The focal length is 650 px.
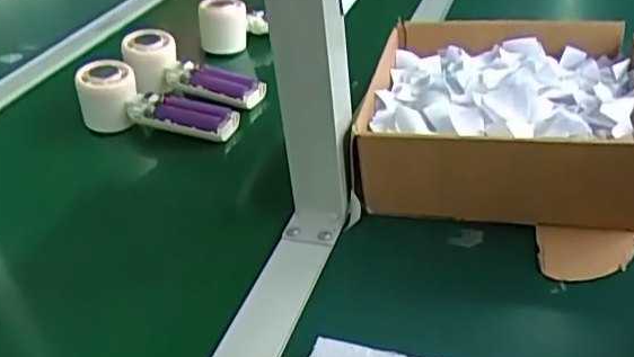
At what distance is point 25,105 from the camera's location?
63.6 cm

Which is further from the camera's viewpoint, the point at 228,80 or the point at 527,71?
the point at 228,80

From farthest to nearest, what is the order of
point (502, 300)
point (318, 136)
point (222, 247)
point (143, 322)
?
point (143, 322) → point (222, 247) → point (318, 136) → point (502, 300)

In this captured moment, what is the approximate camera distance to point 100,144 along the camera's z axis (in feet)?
2.127

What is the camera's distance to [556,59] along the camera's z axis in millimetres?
572

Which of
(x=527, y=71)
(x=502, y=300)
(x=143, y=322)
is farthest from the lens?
(x=143, y=322)

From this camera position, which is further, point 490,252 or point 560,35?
point 560,35

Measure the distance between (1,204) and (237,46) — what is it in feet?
1.076

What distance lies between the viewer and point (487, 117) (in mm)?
466

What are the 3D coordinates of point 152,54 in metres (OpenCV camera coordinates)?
(-0.174, -0.131, 0.688)

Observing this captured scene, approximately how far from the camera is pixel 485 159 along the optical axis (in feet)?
1.458

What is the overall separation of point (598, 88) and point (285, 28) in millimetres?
264

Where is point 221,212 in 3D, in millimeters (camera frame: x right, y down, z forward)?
(-85, 30, 581)

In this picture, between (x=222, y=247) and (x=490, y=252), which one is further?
(x=222, y=247)

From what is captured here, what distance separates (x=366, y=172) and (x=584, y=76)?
211 mm

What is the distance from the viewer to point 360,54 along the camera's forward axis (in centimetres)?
61.8

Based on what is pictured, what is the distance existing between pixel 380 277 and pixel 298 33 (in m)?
0.178

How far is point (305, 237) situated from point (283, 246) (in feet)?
0.062

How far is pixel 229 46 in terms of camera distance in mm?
819

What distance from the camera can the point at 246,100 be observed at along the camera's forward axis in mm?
666

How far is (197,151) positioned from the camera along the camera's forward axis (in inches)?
24.37

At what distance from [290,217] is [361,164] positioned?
0.263 feet

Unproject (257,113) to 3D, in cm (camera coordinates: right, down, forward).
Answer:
(-6.3, -6.9, 68.7)
